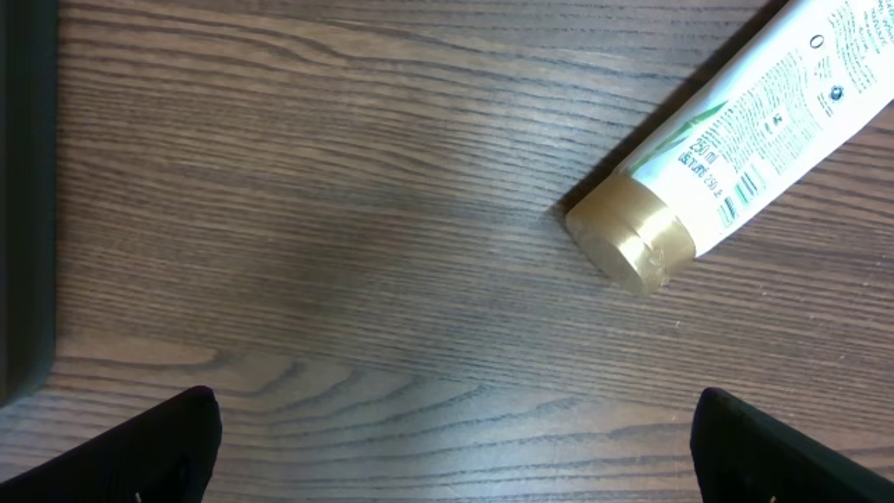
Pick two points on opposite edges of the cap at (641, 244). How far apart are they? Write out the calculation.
True size ≈ 4.4 cm
Opposite edges: (590, 193), (671, 274)
Size in the image = √((671 − 590)² + (274 − 193)²) = 115 px
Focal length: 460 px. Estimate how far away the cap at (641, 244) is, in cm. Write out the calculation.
Distance = focal length × true size ÷ size in the image = 460 × 4.4 ÷ 115 = 17.6 cm
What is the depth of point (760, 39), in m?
0.177
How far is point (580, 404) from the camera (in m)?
0.232
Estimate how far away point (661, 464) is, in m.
0.237
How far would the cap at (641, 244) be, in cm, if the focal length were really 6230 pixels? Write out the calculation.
Distance = focal length × true size ÷ size in the image = 6230 × 4.4 ÷ 115 = 238.4 cm
